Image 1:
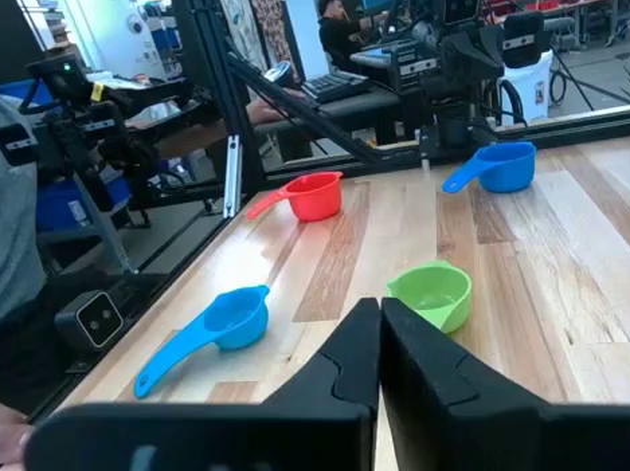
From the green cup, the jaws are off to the left as seen in the photo.
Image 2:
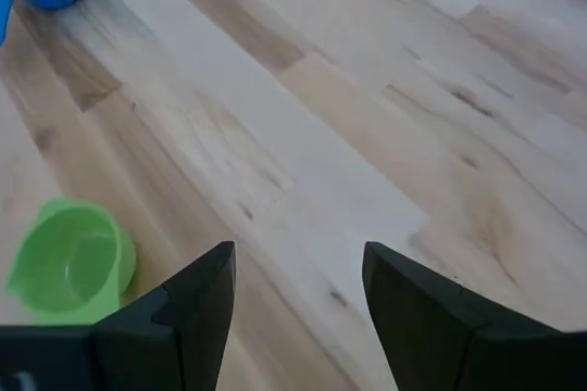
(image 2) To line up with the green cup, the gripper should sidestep left.
